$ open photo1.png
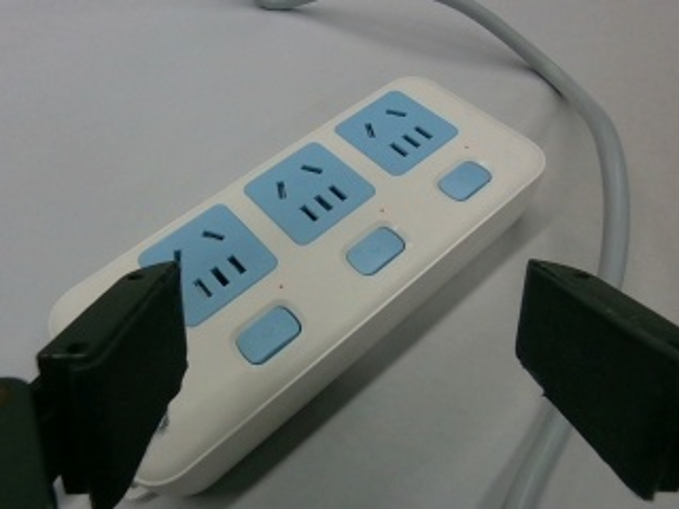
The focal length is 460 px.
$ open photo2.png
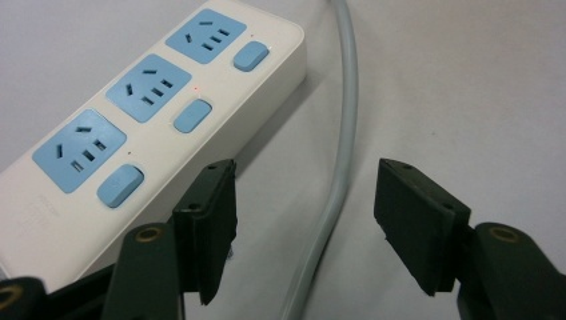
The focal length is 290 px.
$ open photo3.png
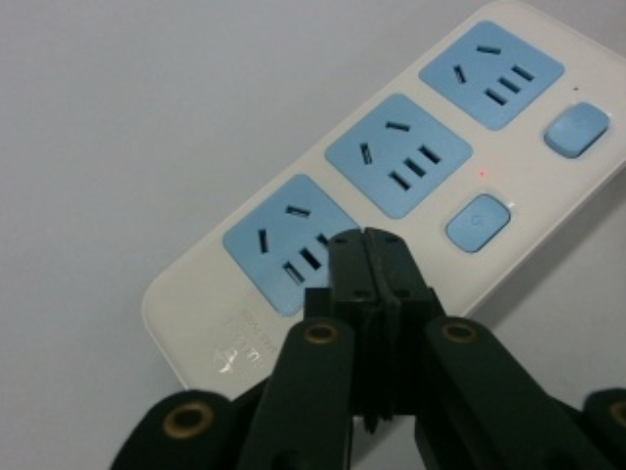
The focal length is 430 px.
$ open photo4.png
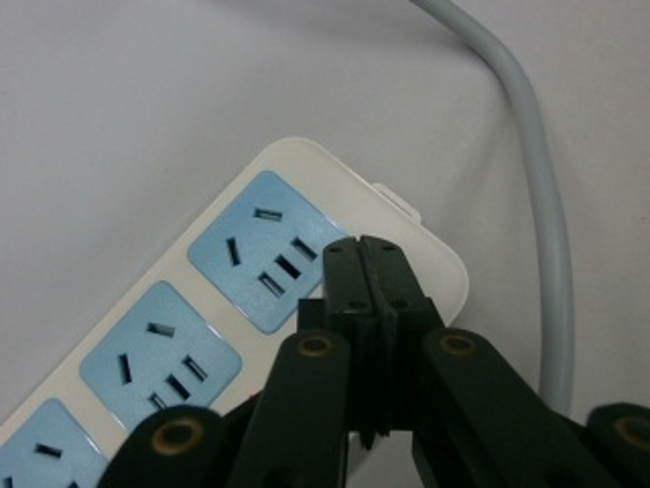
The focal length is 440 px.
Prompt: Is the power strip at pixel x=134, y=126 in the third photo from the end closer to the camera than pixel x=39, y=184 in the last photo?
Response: yes

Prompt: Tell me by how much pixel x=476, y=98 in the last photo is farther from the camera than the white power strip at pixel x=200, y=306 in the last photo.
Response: 1.6 inches

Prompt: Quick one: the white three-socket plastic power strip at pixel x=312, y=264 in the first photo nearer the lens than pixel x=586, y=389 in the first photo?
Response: no

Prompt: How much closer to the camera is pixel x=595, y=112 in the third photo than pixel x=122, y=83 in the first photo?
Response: 4.7 inches

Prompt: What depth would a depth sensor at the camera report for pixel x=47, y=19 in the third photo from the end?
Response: 9.3 inches

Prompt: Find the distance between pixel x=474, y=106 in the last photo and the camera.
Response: 6.3 inches

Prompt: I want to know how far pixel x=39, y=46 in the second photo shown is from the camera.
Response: 8.7 inches

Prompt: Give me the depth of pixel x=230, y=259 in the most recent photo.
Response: 4.8 inches

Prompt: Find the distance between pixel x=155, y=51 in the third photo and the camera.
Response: 8.5 inches

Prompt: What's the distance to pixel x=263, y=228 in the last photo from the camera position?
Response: 4.9 inches

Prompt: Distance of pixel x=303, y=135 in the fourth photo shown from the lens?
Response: 6.5 inches

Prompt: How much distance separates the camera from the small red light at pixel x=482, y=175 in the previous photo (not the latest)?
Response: 4.9 inches

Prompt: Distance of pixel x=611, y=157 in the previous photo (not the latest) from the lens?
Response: 4.8 inches

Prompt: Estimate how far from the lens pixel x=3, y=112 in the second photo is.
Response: 7.5 inches

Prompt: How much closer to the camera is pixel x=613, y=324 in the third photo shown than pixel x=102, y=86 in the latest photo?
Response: 2.0 inches

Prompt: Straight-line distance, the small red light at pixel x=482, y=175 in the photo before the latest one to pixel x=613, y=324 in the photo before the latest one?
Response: 2.5 inches

